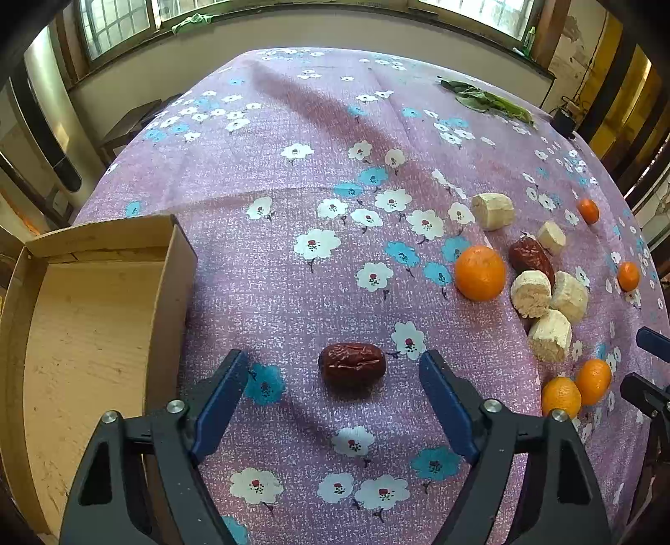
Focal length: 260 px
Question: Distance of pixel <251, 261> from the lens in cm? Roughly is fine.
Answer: 15 centimeters

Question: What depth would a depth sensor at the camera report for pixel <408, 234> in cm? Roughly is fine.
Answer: 17 centimeters

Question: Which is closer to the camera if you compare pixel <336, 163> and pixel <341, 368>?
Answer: pixel <341, 368>

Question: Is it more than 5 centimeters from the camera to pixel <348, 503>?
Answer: yep

